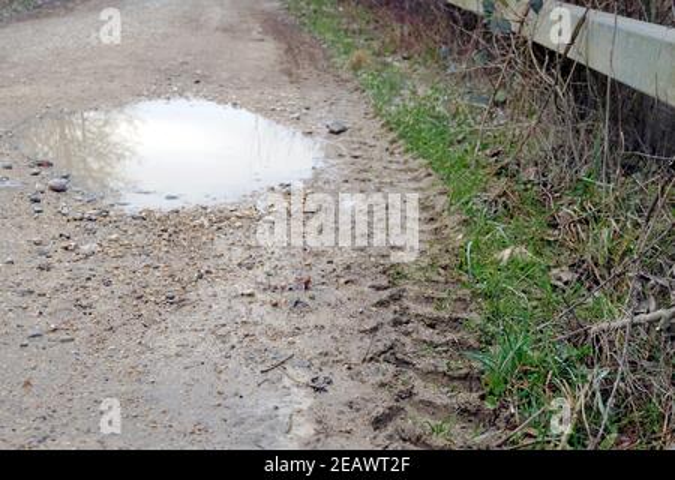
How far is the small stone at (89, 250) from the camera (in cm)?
421.1
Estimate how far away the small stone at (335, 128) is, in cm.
606.6
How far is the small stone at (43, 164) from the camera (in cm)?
520.7
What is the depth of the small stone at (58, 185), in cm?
486.3
